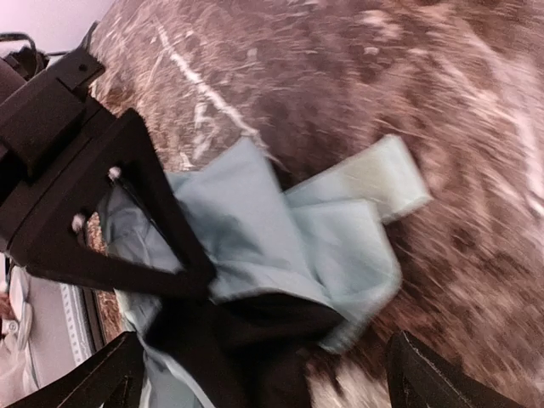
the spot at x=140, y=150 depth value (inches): 4.0
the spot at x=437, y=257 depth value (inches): 4.0
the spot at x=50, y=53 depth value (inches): 18.9
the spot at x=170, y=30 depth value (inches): 9.8
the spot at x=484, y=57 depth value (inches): 3.7
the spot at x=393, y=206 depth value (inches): 4.5
